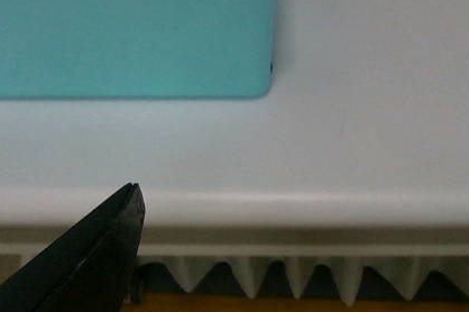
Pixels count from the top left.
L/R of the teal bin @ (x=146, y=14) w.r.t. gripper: Left.
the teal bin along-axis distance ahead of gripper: 20 centimeters.
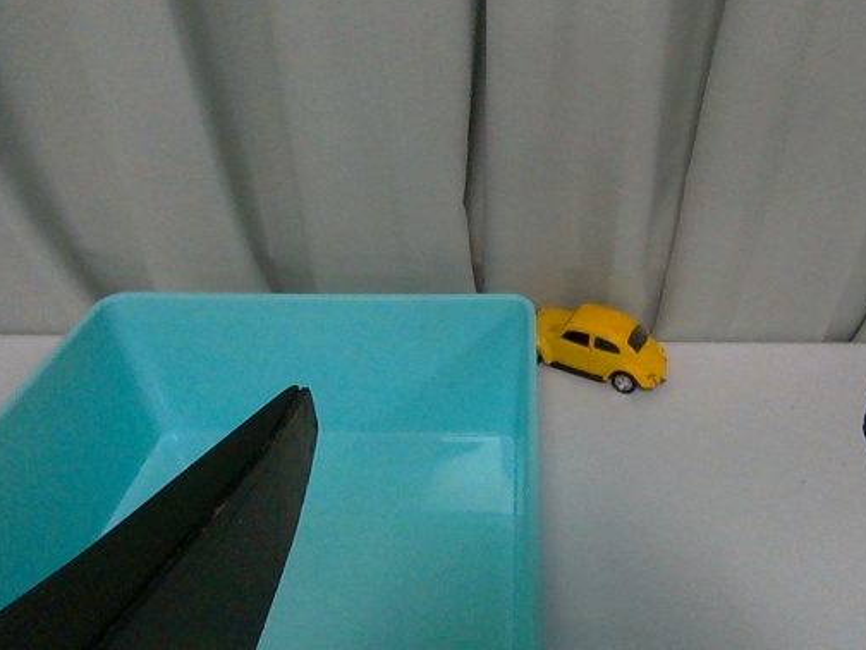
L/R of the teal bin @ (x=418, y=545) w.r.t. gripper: Left.
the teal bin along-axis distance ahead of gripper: 16 centimeters.
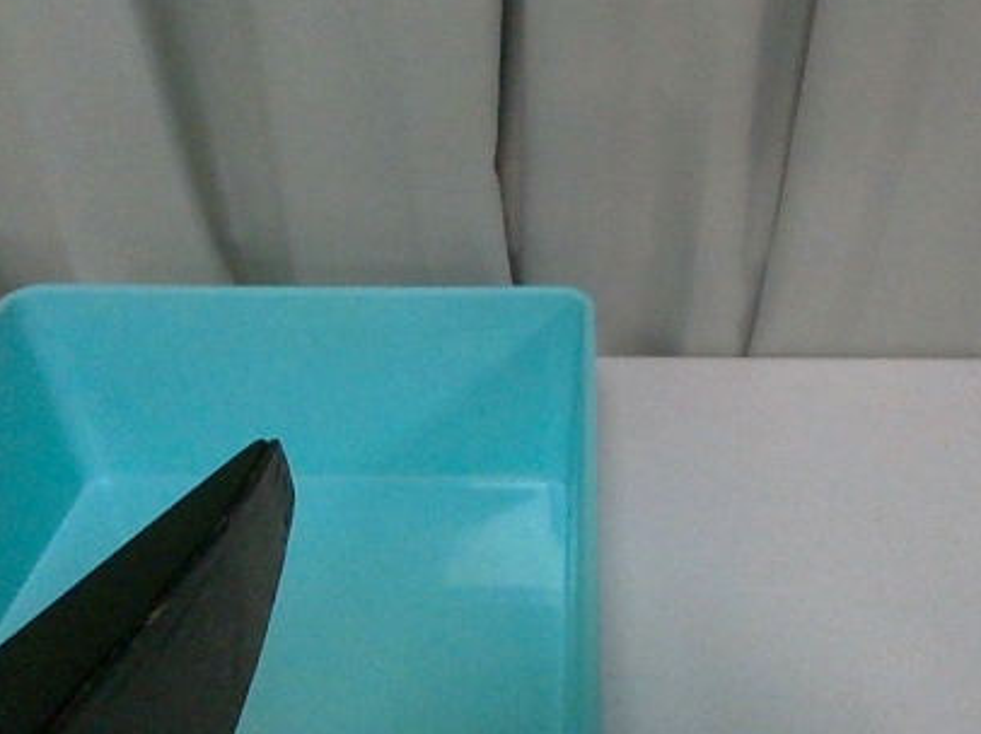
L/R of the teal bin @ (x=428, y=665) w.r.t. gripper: Left.
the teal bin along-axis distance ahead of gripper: 16 centimeters.
